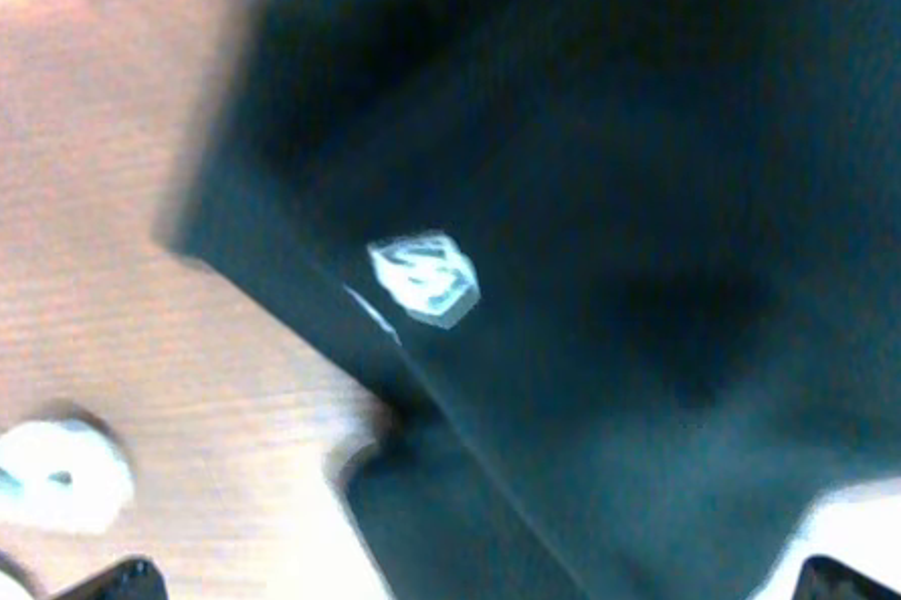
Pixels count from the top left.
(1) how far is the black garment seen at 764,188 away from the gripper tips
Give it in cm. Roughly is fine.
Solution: around 12 cm
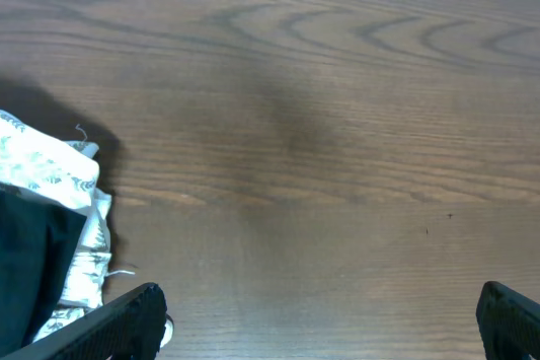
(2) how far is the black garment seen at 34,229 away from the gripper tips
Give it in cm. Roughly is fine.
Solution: around 26 cm
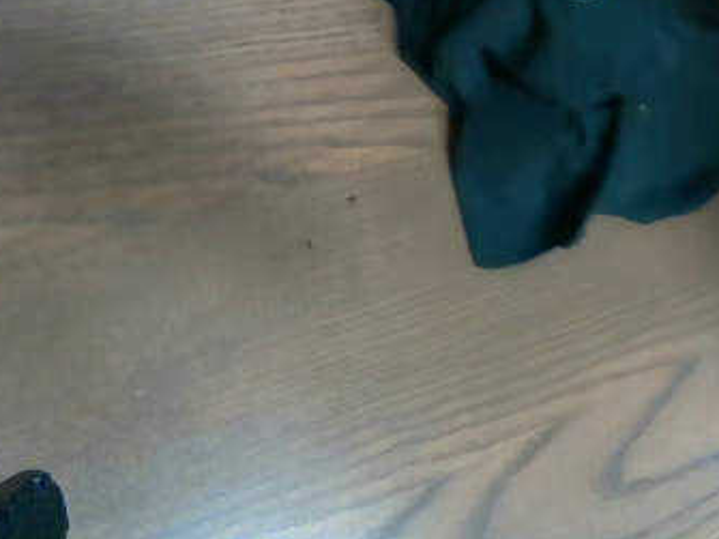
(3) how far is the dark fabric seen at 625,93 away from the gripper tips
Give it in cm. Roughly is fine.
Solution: around 38 cm
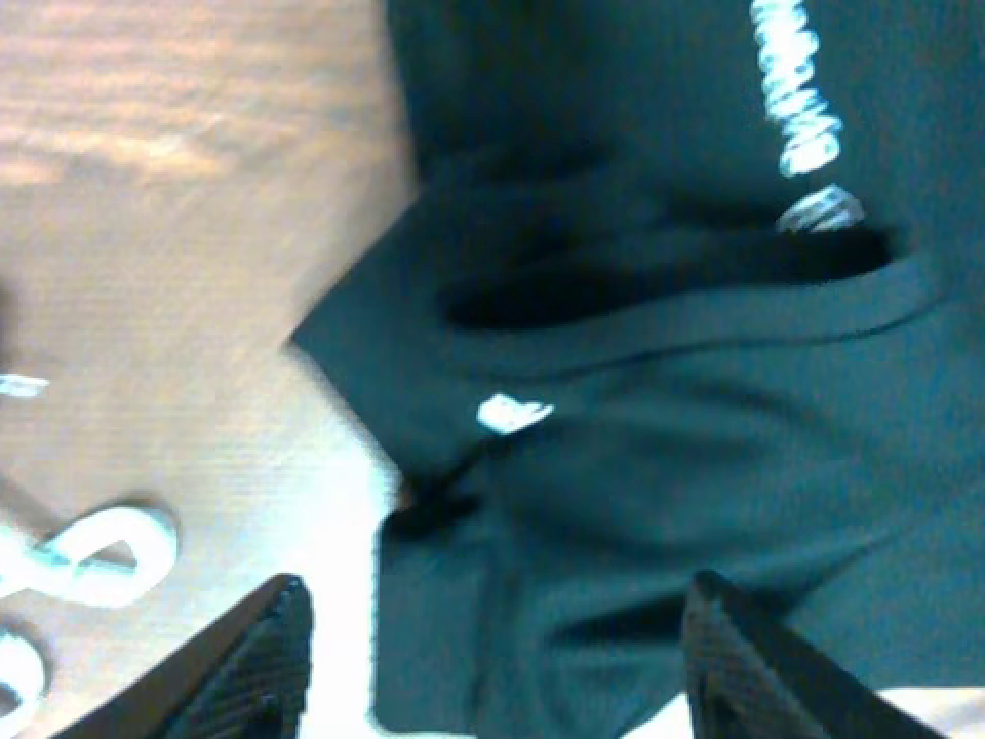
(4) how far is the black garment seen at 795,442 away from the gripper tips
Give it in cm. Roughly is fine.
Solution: around 15 cm
